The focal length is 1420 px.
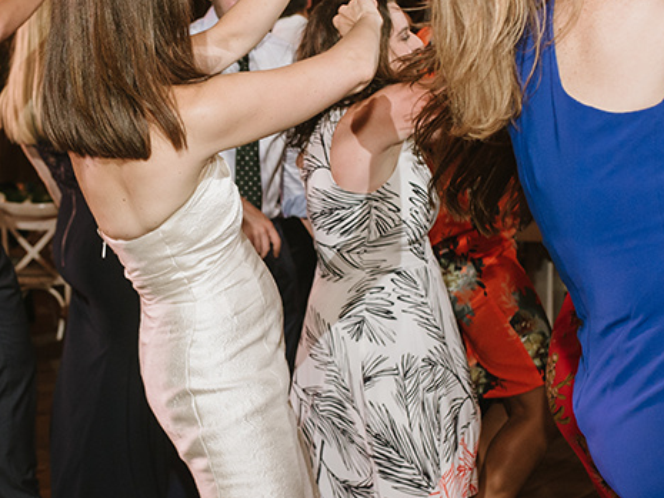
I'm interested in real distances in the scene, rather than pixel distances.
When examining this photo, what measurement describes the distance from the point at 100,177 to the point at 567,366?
931 mm

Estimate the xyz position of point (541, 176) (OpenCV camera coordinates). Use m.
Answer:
(0.25, -0.09, 1.76)

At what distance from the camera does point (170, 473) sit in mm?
3781

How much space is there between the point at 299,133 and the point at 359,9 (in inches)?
37.1

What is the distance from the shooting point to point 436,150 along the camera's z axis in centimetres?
215

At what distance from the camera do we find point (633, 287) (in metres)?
1.72

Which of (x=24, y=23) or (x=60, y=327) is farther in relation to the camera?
(x=60, y=327)

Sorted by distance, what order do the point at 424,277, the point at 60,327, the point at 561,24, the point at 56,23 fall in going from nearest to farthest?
the point at 561,24 < the point at 56,23 < the point at 424,277 < the point at 60,327

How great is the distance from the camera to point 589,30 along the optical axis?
1677 millimetres

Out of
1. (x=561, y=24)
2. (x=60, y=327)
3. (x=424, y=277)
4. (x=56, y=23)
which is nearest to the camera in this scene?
(x=561, y=24)

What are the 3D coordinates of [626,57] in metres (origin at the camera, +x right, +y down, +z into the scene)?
(0.33, -0.22, 1.66)

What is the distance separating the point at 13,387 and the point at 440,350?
145 centimetres

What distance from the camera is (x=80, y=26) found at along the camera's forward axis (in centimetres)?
208

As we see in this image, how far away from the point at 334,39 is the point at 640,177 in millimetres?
1593

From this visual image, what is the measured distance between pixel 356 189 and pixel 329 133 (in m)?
0.24

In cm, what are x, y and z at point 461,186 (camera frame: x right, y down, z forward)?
(19, -9, 211)

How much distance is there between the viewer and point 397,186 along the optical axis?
2.95 m

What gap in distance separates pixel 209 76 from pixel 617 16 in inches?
27.3

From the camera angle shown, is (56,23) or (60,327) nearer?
(56,23)

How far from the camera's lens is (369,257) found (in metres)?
2.94

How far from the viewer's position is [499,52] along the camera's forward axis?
1.74m

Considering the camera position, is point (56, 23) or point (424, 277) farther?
point (424, 277)

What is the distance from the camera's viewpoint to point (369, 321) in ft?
9.65
